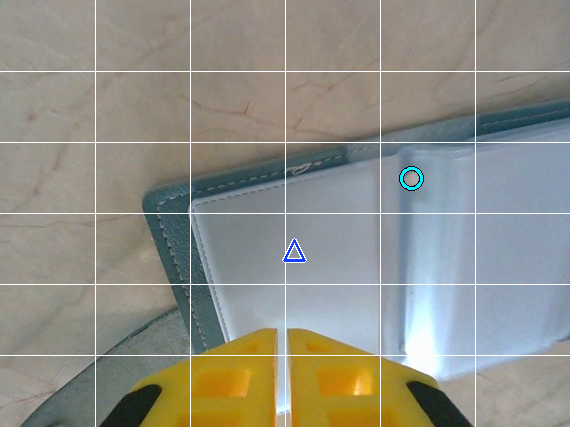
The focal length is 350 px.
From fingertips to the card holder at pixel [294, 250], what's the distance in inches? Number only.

1.1

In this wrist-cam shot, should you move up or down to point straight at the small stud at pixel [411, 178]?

up

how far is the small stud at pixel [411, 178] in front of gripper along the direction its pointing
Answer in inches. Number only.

1.2

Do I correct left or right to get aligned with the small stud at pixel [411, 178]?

right

